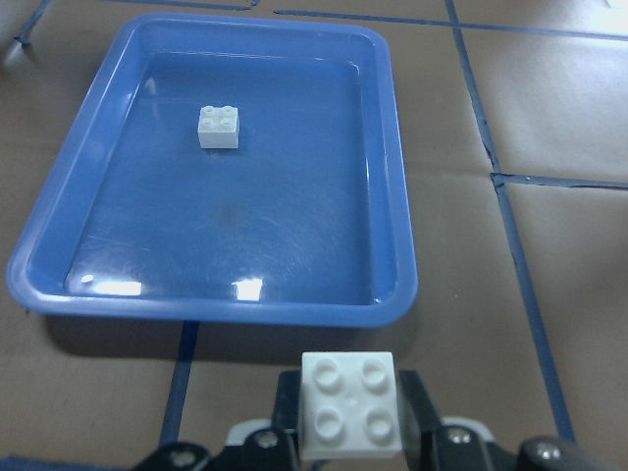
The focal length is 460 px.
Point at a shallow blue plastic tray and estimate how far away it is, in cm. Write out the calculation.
Position in the image: (280, 230)
Endpoints: (57, 161), (404, 176)
Apparent size = √((404 − 57)² + (176 − 161)²) = 347 px
Physical size ≈ 25.2 cm
Depth = focal length × physical size / apparent size = 460 × 25.2 / 347 = 33.4 cm
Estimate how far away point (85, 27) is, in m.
0.472
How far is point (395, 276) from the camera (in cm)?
29.6
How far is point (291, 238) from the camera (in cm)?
33.5
